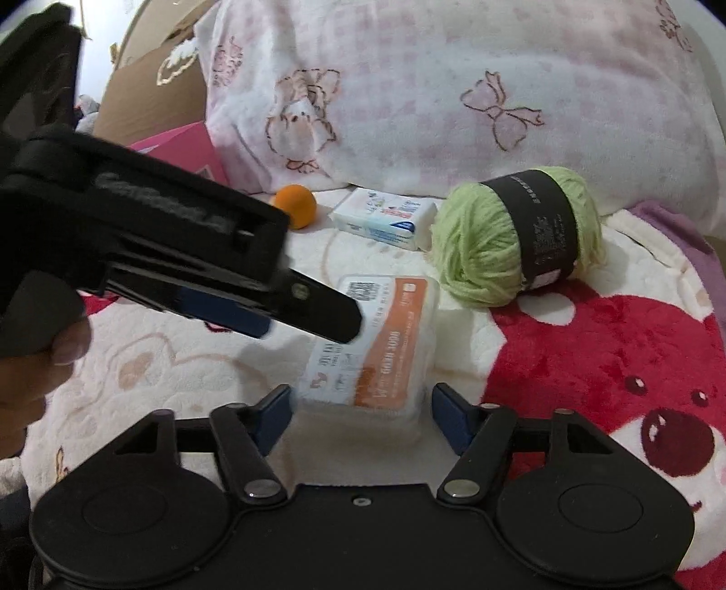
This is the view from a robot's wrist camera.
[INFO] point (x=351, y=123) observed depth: 29.4 cm
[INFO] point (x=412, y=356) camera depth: 14.9 cm
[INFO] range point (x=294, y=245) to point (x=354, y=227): 5.3 cm
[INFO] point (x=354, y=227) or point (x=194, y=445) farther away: point (x=354, y=227)
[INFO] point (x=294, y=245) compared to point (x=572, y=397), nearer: point (x=572, y=397)
